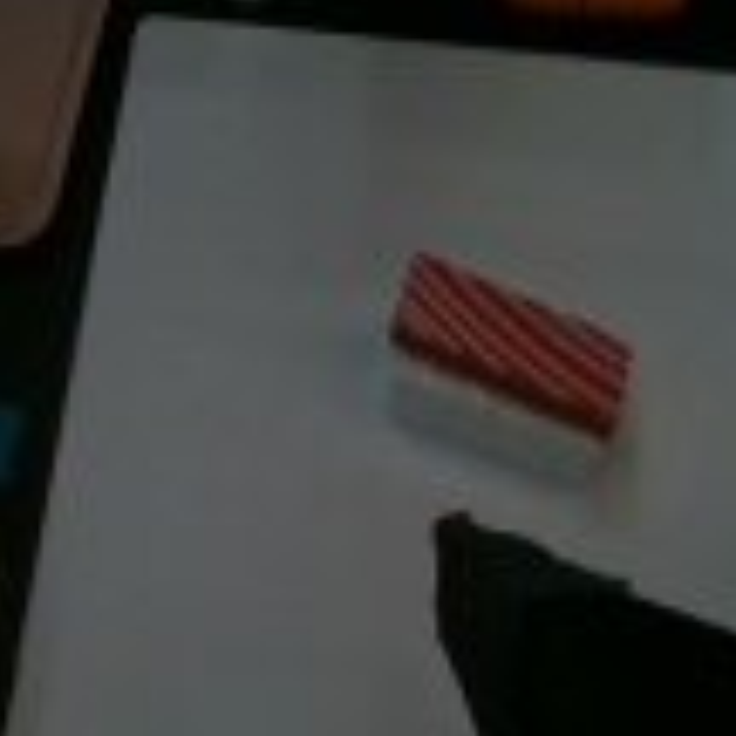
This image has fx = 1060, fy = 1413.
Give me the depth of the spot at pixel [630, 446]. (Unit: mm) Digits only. 386
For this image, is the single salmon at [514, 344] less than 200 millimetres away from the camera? No
